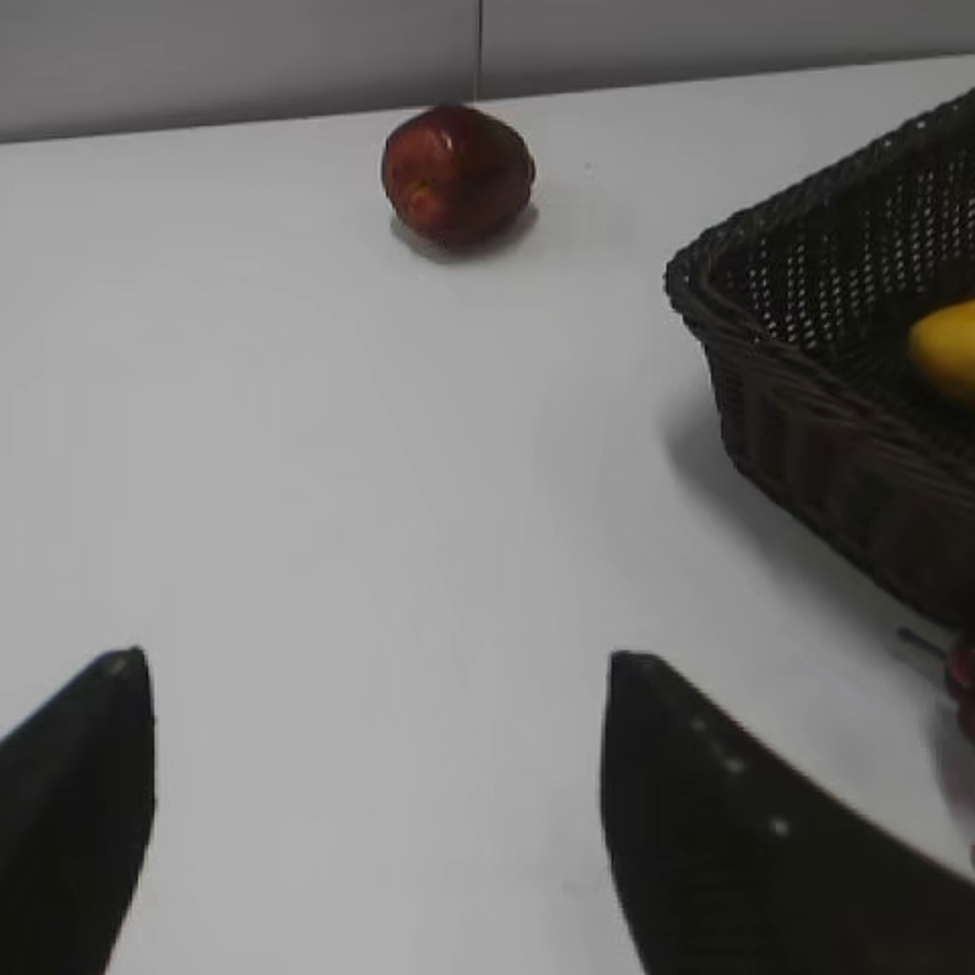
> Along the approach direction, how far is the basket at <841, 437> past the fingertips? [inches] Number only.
9
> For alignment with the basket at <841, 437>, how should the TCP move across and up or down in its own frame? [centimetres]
16 to the right, then 4 down
